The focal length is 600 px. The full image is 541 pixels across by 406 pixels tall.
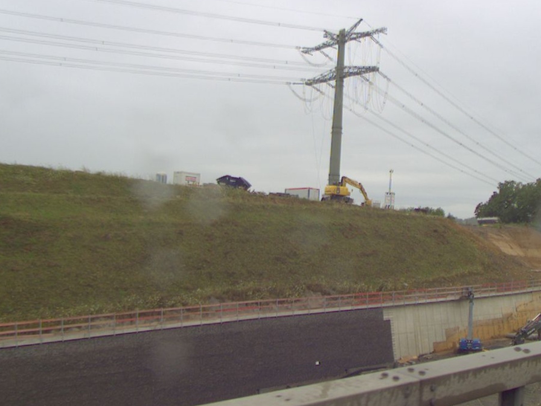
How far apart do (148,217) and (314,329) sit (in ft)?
61.1

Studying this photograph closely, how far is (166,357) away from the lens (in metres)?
42.5

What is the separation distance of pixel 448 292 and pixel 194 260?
28414 mm

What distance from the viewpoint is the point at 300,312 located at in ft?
166

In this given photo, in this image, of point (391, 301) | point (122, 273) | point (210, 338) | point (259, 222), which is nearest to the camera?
point (210, 338)

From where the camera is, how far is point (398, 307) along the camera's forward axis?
59180 mm

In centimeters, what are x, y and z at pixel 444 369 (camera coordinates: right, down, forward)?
(1602, 1464, 5358)

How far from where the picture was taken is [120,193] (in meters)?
62.3

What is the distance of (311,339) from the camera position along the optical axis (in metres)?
51.0

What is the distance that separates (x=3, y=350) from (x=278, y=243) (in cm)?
3099

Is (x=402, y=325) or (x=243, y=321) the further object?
(x=402, y=325)

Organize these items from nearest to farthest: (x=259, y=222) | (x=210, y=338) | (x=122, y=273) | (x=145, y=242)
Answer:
1. (x=210, y=338)
2. (x=122, y=273)
3. (x=145, y=242)
4. (x=259, y=222)

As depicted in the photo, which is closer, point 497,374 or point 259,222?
point 497,374

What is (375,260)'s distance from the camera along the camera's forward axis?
67.8 meters

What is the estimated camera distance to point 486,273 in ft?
254

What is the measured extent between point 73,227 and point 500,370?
3647cm

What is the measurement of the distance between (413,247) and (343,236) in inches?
452

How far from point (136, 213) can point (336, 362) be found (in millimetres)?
22710

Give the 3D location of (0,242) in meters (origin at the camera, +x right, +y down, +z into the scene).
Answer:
(-20.41, 2.93, 46.14)

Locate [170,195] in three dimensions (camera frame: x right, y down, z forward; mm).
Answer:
(-10795, -734, 65966)

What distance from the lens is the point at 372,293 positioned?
60.3 m

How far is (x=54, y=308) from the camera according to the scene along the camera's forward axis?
42.1m

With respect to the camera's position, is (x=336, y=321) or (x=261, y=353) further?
(x=336, y=321)
